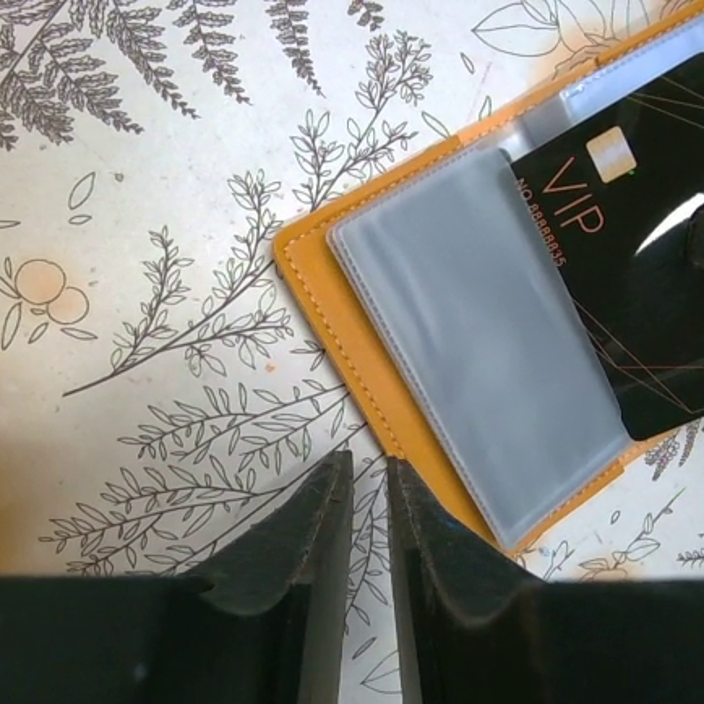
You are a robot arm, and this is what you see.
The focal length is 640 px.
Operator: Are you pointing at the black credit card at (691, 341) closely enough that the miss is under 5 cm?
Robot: no
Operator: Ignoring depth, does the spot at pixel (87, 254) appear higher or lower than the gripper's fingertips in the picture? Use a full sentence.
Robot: In the picture, the spot at pixel (87, 254) appears higher than the gripper's fingertips.
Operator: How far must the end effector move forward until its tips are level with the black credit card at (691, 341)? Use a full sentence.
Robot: Along where the gripper points, the separation between its tips and the black credit card at (691, 341) is 3.5 cm.
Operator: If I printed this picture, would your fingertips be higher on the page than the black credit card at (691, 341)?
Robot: No.
